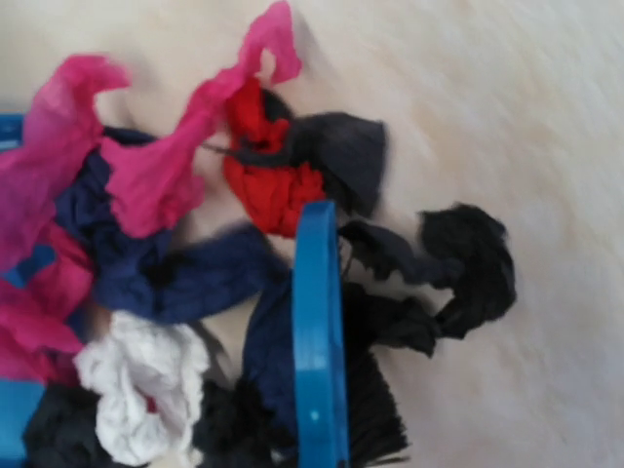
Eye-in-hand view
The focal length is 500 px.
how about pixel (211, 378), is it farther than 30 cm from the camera No.
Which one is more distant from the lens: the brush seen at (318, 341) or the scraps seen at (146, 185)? That's the scraps.
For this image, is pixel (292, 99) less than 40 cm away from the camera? Yes.
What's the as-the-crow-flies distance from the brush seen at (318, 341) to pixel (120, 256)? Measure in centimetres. Just about 8.3 cm.
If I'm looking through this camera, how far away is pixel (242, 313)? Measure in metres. Roughly 0.175 m.
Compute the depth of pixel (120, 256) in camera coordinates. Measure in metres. 0.155 m or so.
